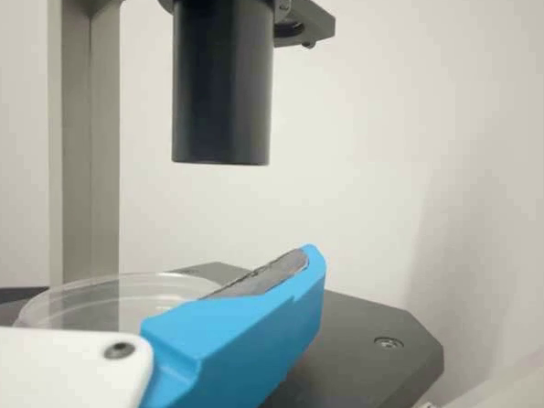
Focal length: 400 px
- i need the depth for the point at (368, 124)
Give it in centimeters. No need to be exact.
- 35 centimeters, roughly.
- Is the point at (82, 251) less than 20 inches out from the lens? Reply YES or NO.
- YES
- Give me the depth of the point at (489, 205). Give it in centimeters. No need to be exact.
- Close to 29 centimeters.
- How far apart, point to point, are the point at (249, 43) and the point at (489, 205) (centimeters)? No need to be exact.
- 23 centimeters or so.
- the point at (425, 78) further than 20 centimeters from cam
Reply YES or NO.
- YES
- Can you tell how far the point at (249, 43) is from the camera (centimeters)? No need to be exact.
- 15 centimeters or so.
